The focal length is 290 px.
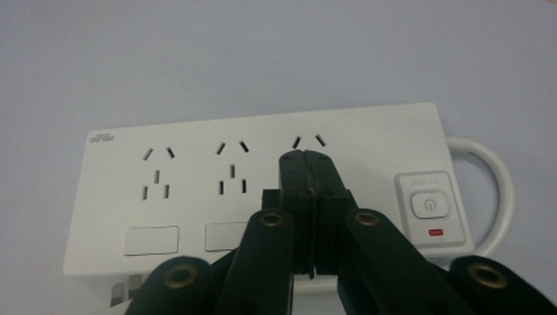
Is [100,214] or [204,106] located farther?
[204,106]

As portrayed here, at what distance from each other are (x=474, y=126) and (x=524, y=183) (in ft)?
0.141

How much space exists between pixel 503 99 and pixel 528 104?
0.59 inches

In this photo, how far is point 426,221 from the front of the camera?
143mm

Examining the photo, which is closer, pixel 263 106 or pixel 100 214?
pixel 100 214

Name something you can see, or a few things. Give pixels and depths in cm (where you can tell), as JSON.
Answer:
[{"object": "white cord", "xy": [503, 181]}, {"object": "power button", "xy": [428, 202], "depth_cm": 14.5}]

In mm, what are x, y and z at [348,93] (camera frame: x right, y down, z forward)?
(49, -44, 199)

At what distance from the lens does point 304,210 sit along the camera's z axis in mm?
77

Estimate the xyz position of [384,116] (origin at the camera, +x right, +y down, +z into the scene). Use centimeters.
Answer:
(6.1, -2.4, 16.4)

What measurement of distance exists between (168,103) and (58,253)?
121 millimetres

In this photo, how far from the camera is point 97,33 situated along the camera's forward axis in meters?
0.237

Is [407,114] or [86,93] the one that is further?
[86,93]

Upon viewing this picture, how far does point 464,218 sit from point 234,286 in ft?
0.447

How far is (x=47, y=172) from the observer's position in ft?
0.651

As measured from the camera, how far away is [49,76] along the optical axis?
0.743 ft

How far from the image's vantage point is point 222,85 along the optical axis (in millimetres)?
210

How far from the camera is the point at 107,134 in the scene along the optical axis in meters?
0.177

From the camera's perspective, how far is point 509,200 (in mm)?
161
